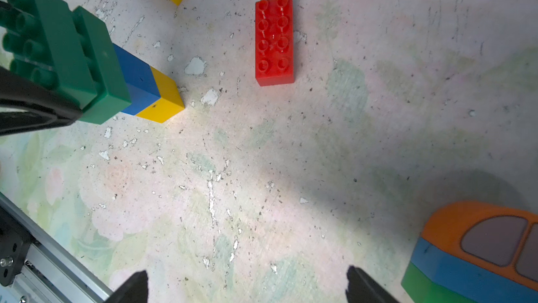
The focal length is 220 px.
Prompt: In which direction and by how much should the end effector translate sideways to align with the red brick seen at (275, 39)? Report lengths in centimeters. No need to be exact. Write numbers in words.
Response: Three centimetres to the right

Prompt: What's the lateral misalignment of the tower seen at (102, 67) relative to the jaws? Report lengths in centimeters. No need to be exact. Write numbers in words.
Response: Nine centimetres to the left

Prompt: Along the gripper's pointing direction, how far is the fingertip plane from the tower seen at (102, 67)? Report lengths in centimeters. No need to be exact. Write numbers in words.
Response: Eight centimetres

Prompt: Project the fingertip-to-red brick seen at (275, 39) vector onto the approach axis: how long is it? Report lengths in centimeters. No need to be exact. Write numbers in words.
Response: Fourteen centimetres

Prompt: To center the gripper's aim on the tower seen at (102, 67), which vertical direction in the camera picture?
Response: Up

